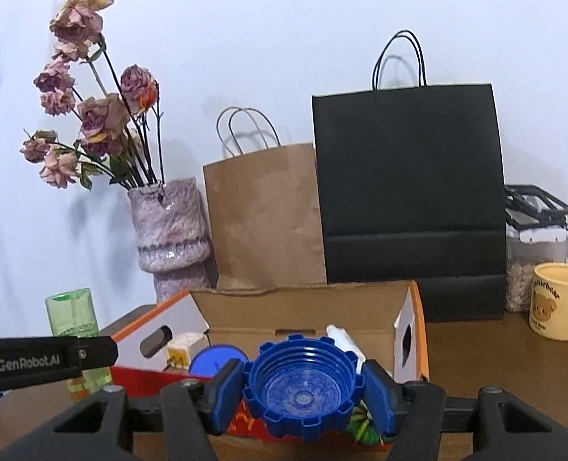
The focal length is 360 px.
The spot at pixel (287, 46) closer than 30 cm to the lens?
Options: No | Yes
No
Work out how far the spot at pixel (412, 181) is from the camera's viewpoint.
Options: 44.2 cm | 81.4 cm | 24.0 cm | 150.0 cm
44.2 cm
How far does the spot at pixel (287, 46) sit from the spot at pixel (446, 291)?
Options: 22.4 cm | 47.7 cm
47.7 cm
